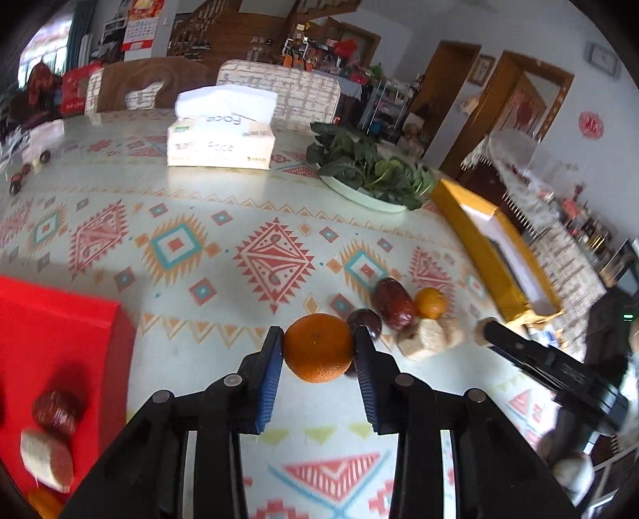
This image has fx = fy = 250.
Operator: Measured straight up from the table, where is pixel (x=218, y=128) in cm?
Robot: 5.5
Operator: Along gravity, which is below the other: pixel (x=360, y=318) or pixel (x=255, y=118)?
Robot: pixel (x=360, y=318)
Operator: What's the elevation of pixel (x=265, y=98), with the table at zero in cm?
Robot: 9.4
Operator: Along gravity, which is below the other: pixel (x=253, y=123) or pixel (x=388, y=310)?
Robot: pixel (x=388, y=310)
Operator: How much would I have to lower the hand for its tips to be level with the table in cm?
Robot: 4.5
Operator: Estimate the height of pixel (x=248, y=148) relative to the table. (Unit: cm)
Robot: 3.4
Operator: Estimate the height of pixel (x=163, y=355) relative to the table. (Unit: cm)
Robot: 0.0
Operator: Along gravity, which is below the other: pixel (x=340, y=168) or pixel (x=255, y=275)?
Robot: pixel (x=255, y=275)
